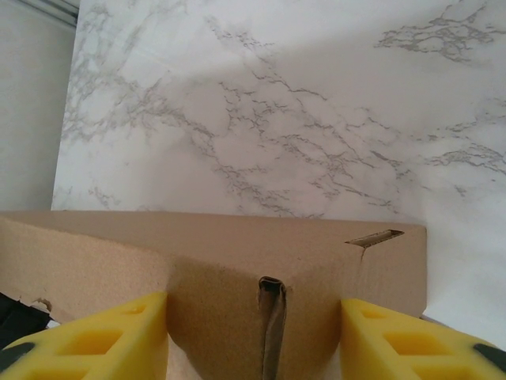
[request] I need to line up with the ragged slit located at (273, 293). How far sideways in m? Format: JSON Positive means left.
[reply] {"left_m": -0.004}
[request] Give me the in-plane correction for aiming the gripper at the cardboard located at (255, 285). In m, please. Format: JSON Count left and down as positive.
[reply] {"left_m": 0.000, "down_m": -0.022}
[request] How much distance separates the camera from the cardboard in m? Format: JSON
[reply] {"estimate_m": 0.073}
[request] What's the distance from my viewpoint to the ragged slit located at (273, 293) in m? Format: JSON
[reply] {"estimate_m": 0.072}
